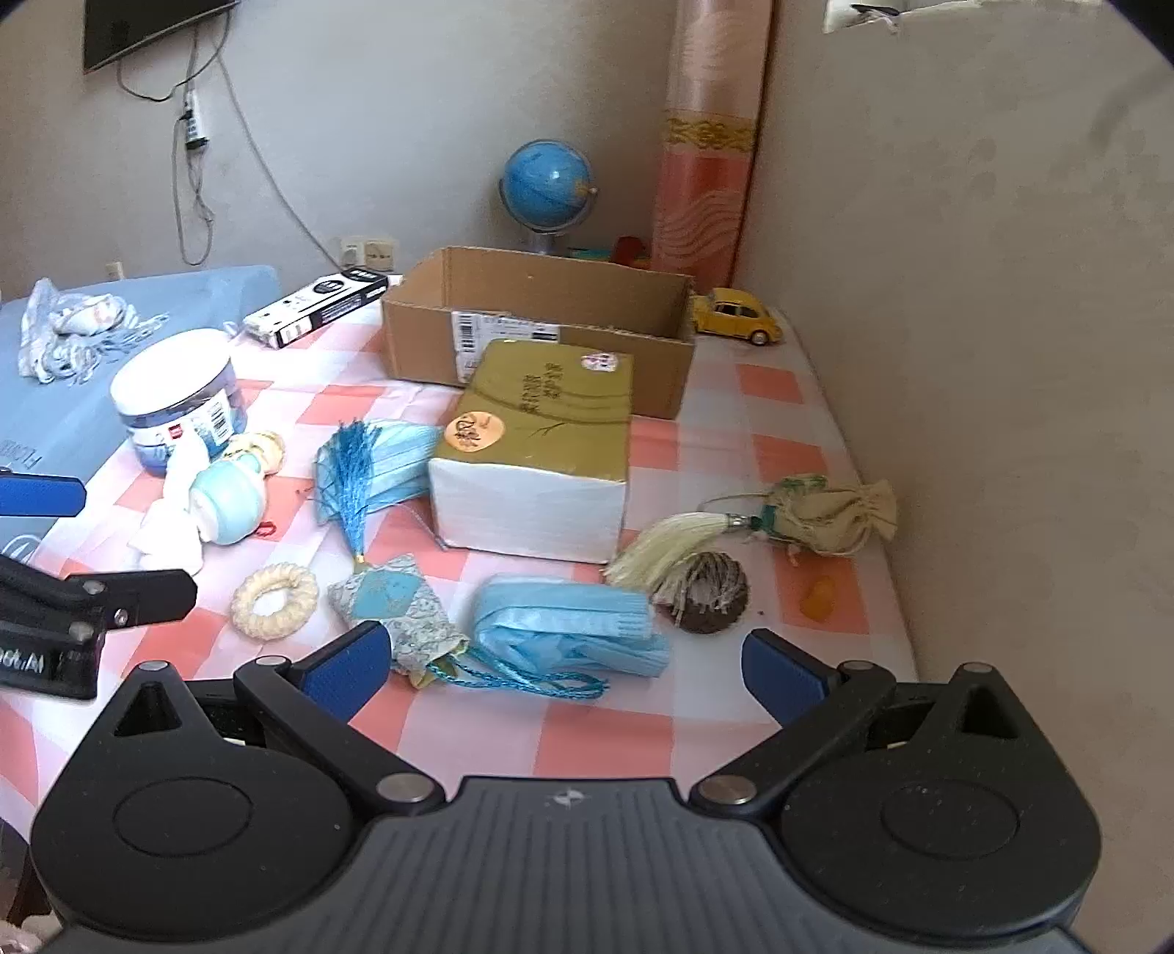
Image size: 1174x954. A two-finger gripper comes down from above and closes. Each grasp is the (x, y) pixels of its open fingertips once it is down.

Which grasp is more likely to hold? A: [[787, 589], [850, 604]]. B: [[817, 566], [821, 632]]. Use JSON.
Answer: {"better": "A", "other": "blocked"}

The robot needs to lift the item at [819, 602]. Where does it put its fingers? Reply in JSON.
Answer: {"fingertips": [[789, 589], [848, 605]]}

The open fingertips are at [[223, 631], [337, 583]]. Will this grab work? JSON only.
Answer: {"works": false, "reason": "blocked"}

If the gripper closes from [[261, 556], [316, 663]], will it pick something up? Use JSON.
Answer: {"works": true}

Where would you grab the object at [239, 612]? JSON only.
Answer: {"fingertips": [[219, 633], [340, 578]]}

